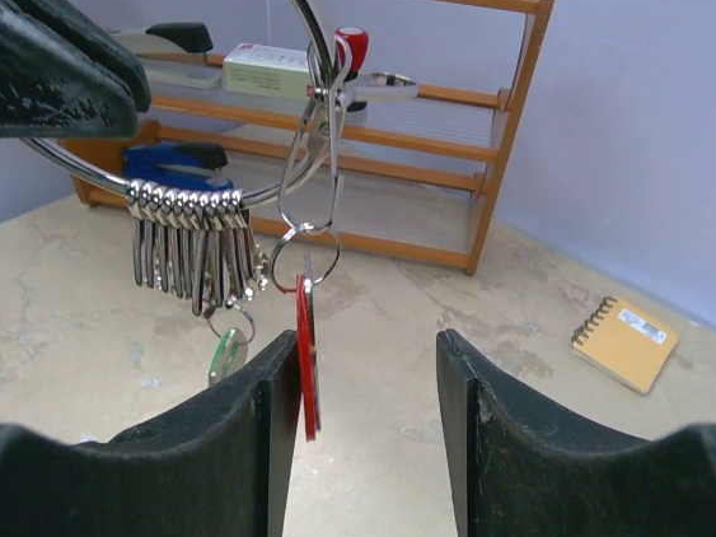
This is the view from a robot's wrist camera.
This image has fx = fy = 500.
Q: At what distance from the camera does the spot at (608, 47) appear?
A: 0.523 metres
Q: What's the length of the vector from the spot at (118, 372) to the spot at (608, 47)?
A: 0.591 metres
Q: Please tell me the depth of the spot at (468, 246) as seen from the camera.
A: 0.590 metres
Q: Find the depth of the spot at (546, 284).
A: 0.585 metres
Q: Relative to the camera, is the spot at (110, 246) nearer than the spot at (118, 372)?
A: No
